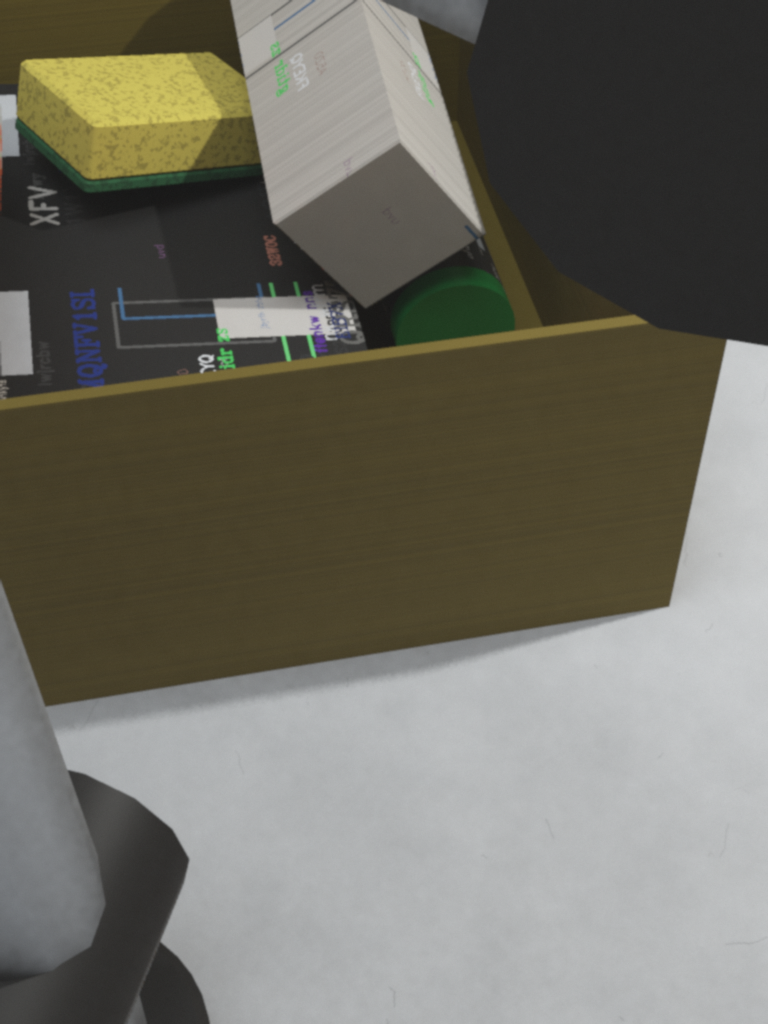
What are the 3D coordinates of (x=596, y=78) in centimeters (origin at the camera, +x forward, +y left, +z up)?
(18.9, -2.7, 5.4)

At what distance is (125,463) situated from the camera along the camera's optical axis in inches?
21.41

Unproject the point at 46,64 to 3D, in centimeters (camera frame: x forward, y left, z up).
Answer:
(73.9, 16.6, 22.0)

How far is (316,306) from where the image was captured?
72.1cm

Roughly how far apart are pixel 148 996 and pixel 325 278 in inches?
14.25

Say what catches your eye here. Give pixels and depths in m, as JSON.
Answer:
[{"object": "sponge", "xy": [139, 119], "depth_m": 0.713}]

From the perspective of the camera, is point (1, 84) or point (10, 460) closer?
point (10, 460)

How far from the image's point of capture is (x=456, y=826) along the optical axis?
597 millimetres

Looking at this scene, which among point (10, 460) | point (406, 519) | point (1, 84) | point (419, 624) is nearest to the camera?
point (10, 460)

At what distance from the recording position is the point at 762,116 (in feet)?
0.613

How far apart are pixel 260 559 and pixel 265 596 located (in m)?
0.023

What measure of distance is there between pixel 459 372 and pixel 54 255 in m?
0.270

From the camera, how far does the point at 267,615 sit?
0.622m

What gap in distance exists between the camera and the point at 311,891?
22.76 inches

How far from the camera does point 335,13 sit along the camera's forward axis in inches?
28.18

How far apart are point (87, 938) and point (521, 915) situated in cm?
20.7

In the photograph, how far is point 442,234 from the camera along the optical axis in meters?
0.693

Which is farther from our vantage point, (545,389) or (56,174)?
(56,174)
